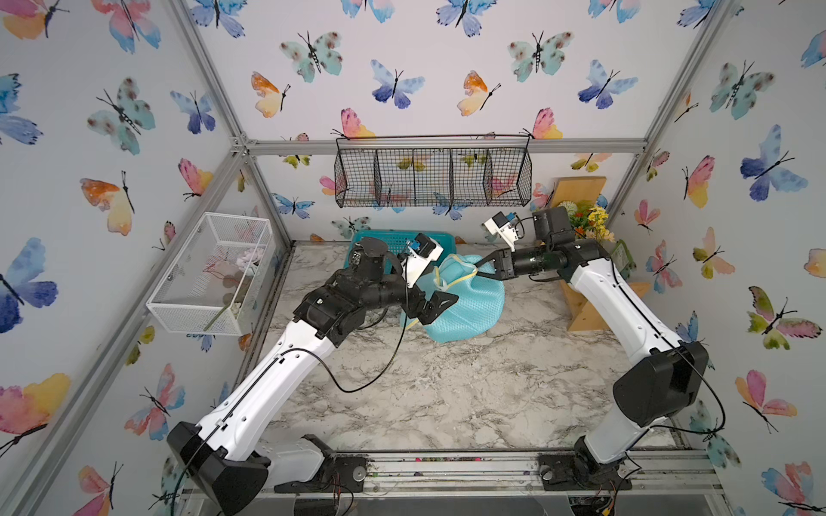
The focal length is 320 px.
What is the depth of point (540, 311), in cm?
104.5
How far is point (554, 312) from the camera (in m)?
1.042
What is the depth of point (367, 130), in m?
0.946
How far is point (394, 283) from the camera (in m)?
0.568
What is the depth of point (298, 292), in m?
1.087
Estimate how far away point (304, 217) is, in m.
1.185
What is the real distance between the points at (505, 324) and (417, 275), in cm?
54.2
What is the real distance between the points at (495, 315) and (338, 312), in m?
0.364
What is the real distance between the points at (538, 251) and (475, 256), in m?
0.136
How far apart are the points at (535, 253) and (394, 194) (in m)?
0.607
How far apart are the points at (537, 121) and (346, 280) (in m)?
0.758
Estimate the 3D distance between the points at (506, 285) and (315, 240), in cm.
74.2
